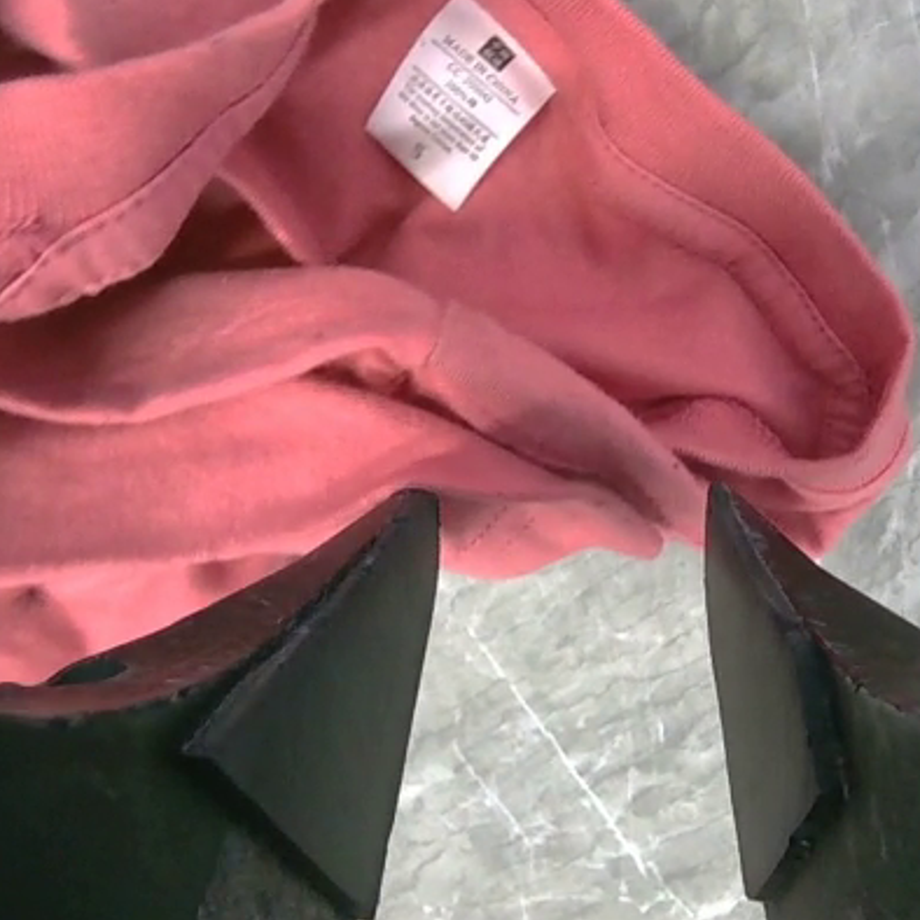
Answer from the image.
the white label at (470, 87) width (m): 0.032
